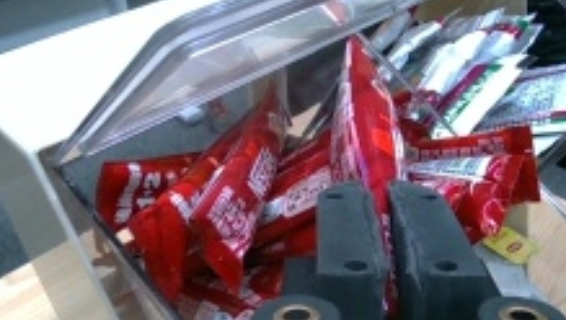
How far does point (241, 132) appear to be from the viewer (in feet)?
0.670

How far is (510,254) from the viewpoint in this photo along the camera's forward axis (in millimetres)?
340

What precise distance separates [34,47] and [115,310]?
9.3 centimetres

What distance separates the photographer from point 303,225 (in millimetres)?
180

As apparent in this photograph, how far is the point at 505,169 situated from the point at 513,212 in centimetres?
20.1

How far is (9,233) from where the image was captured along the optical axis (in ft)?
4.667

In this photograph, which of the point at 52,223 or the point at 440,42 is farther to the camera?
the point at 440,42

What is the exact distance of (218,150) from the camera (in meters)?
0.199

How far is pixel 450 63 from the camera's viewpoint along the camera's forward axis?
0.791 ft

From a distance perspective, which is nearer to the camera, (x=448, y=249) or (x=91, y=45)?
(x=448, y=249)

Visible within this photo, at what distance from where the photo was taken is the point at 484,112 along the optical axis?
22.7cm

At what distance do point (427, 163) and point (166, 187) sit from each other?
89 millimetres

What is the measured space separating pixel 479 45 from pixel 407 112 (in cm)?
7.8

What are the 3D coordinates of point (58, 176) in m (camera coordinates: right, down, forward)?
(-0.059, 0.005, 0.153)

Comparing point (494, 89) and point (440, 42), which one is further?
point (440, 42)

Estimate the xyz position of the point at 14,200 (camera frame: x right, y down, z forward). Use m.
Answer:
(-0.090, 0.014, 0.194)

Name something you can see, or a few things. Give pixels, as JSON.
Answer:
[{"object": "red packet", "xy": [368, 130]}]

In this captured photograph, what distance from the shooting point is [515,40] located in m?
0.271
